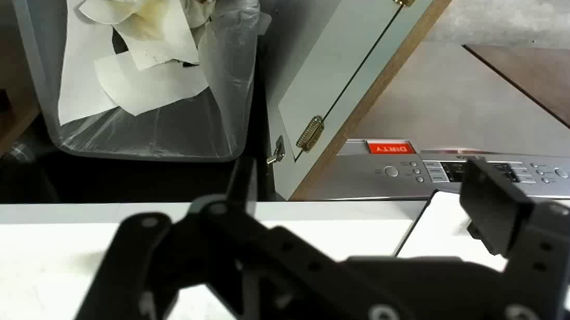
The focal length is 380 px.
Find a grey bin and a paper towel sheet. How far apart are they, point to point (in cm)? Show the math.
Grey bin: at (193, 130), depth ≈ 84.7 cm
Paper towel sheet: at (84, 100), depth ≈ 79.3 cm
Difference across the image ≈ 22.0 cm
Depth difference = 84.7 − 79.3 = 5.4 cm
Total distance = √(difference across the image² + depth difference²) = √(22.0² + 5.4²) = 22.7 cm
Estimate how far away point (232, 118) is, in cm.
79.6
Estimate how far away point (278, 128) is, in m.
0.692
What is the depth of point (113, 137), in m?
0.807
